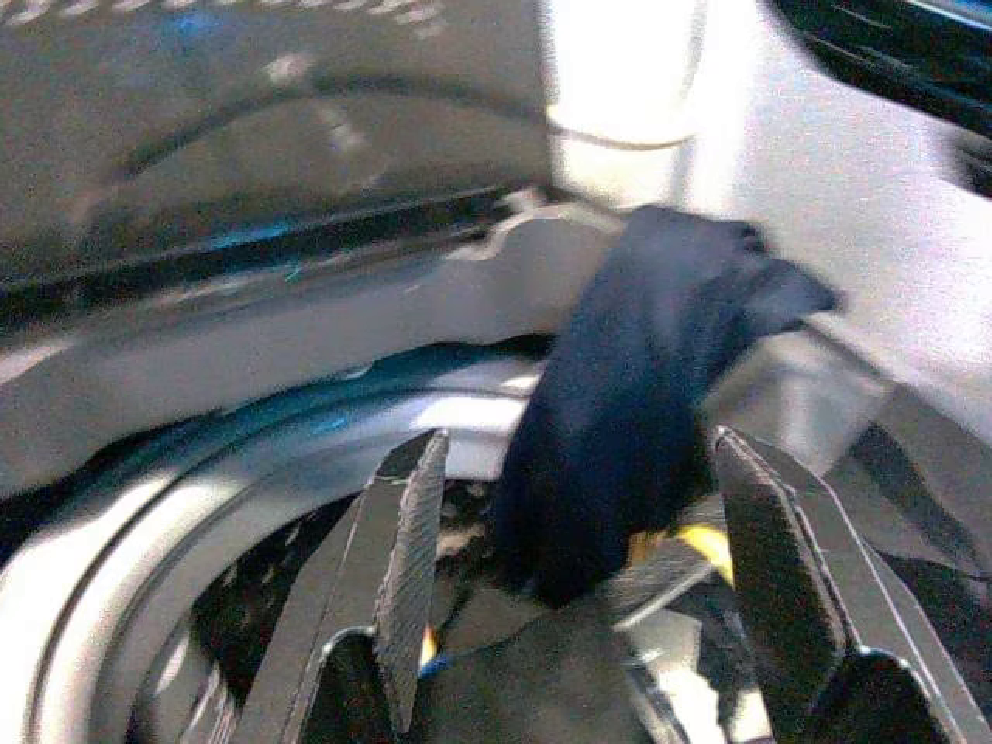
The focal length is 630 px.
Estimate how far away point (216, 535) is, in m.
0.454
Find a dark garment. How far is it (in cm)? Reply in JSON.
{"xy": [687, 290], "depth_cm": 33.0}
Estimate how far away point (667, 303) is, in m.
0.338
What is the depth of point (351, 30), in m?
0.356
